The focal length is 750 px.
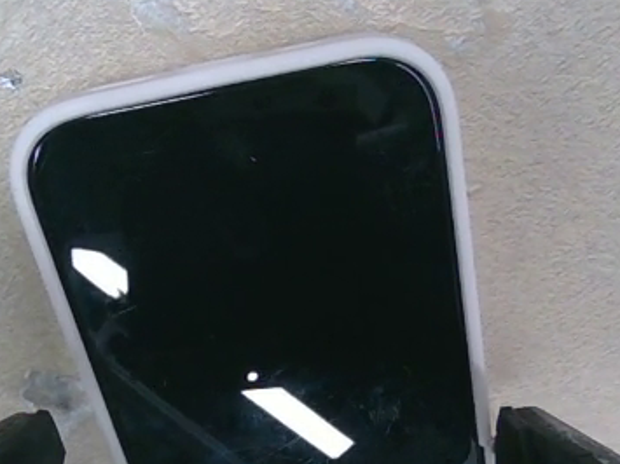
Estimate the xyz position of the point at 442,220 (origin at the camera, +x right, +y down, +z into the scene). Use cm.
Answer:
(2.3, -0.2, 13.2)

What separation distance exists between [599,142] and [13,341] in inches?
4.73

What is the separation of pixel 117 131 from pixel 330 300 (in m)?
0.047

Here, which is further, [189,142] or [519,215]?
[519,215]

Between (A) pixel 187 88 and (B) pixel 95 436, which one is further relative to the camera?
(B) pixel 95 436

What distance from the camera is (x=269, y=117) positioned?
0.408 feet

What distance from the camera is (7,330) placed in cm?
14.8

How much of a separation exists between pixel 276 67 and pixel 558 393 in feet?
0.304

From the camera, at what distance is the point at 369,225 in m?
0.131

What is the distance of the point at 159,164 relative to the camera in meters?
0.126

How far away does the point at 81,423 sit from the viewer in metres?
0.157

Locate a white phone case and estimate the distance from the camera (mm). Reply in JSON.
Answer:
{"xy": [264, 379], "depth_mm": 141}

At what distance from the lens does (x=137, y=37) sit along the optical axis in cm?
13.1

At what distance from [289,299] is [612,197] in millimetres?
65

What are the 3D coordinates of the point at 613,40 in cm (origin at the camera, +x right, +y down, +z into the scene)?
(5.4, -3.4, 13.5)

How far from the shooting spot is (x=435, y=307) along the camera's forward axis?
0.137 m

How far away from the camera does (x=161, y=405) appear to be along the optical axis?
14.1 cm
